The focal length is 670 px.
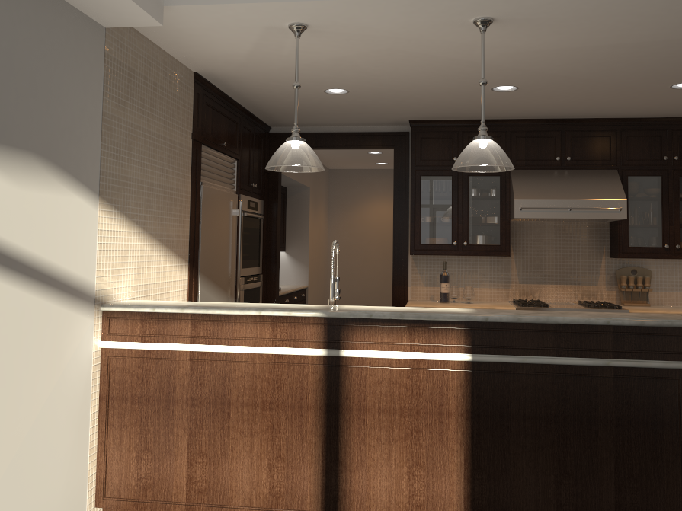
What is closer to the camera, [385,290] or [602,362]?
[602,362]

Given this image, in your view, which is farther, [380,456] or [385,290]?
[385,290]

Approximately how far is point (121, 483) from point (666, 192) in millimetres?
4949

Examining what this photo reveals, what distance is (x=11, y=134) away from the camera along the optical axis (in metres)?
2.63

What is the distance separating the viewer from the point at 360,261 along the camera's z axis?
1013cm

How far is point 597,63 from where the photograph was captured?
4.19 metres

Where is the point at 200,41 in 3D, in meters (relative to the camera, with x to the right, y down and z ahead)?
(-0.82, -1.25, 3.87)

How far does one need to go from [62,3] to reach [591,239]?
4984 millimetres

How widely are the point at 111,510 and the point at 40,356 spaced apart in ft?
3.45

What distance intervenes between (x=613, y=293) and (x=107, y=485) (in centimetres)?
469

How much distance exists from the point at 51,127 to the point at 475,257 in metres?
4.37

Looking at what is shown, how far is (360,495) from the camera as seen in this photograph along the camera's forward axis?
128 inches

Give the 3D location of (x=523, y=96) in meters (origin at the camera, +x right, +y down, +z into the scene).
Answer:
(1.42, -1.24, 5.14)

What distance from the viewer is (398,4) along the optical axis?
322 centimetres

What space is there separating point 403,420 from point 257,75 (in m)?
2.61

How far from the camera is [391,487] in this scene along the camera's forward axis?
128 inches

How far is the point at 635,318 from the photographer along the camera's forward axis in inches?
121

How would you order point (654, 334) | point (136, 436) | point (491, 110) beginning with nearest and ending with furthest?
point (654, 334)
point (136, 436)
point (491, 110)

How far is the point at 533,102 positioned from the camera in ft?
17.5

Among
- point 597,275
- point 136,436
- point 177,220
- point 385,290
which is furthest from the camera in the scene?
point 385,290

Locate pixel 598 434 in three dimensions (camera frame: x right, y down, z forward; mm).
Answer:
(1166, 807, 3108)

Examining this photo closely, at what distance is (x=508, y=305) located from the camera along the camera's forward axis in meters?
5.94

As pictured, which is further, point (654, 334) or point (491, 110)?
point (491, 110)
